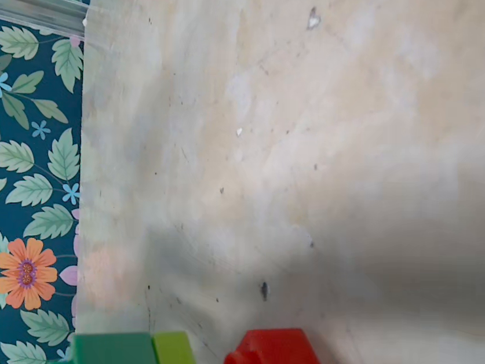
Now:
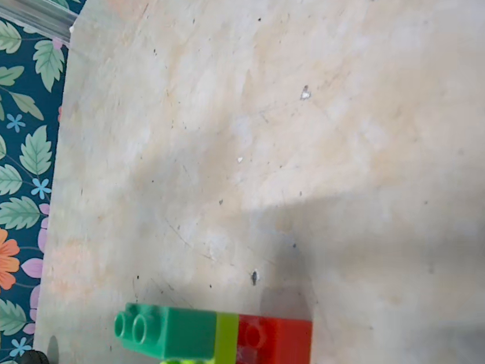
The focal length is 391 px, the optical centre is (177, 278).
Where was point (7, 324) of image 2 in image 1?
[52, 333]
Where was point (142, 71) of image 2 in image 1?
[141, 46]
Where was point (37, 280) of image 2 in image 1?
[75, 288]
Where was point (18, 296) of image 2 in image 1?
[60, 306]
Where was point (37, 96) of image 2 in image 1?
[60, 99]
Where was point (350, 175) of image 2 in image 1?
[386, 129]
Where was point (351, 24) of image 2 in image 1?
out of view
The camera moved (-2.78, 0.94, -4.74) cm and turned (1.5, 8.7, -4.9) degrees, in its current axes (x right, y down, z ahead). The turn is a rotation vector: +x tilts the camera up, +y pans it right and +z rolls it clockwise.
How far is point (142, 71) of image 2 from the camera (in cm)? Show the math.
In image 1: (141, 46)
Lens distortion: small, but non-square pixels can throw off triangulation
Depth ~ 33.7 cm
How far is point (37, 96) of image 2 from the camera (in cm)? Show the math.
In image 1: (60, 99)
Lens distortion: small, but non-square pixels can throw off triangulation
Depth ~ 65.6 cm
